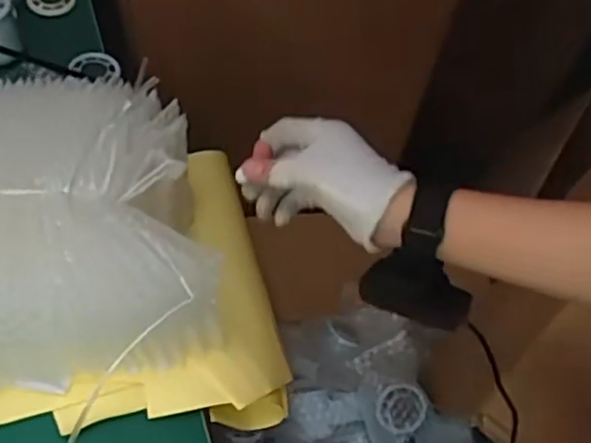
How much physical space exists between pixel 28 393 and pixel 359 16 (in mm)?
630

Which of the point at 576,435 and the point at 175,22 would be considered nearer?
the point at 576,435

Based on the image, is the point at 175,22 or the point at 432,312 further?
the point at 175,22

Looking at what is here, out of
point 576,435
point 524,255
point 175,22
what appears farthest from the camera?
point 175,22

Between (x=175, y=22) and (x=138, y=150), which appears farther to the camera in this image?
(x=175, y=22)

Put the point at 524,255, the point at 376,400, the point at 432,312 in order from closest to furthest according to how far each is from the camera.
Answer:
the point at 524,255 → the point at 432,312 → the point at 376,400

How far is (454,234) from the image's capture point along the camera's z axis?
444 mm

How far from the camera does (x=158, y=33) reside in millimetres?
871

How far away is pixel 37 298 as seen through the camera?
1.388ft

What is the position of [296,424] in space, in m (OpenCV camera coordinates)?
(0.001, 0.236, 0.771)

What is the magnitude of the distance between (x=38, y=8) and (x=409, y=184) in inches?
21.04

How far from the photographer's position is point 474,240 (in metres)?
0.441

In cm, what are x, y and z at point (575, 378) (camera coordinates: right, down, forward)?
(25.1, 14.6, 65.2)

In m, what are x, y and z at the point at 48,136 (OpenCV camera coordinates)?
(-0.188, -0.065, 0.495)

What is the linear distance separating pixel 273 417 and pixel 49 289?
228mm

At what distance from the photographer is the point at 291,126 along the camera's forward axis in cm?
49.9

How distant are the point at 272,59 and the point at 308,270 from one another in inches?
15.35

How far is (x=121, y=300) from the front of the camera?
0.435m

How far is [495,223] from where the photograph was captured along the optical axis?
1.436 feet

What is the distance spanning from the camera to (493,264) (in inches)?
17.38

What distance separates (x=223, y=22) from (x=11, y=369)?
21.25 inches

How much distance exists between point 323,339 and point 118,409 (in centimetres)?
37.7

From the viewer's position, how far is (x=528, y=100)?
5.102 ft
